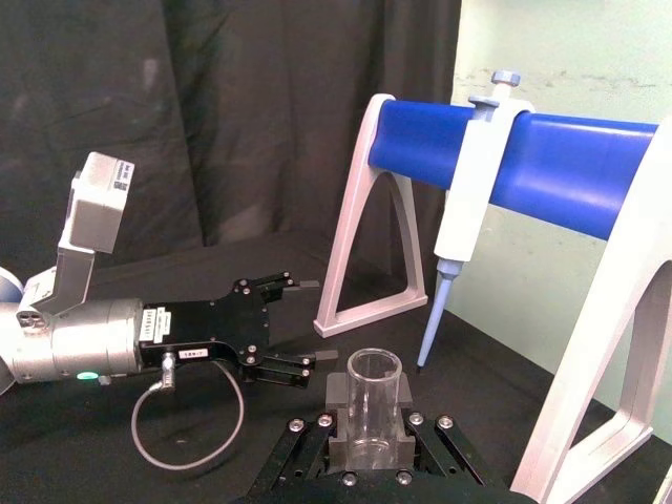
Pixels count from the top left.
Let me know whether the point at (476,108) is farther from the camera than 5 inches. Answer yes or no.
Yes
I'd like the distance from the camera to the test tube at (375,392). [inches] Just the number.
5.3
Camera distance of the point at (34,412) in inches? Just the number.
15.3
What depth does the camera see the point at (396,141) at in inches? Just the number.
16.0
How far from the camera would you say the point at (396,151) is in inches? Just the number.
16.0
